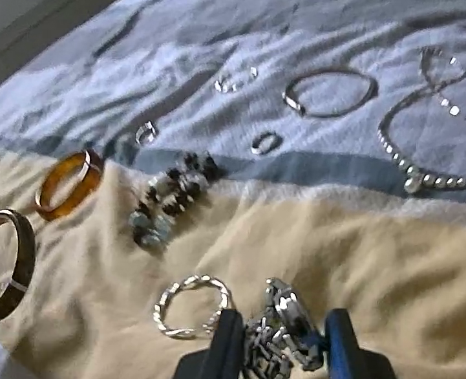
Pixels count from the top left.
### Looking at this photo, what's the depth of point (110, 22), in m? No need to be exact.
Around 0.74 m.

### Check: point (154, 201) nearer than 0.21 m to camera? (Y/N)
N

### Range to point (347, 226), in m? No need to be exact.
Somewhere near 0.19 m.

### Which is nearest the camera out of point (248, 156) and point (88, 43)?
The closer one is point (248, 156).

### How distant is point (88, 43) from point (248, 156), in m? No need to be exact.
approx 0.57 m

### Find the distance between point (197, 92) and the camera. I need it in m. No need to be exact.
Looks like 0.36 m.

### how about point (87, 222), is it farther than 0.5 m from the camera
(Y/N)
N

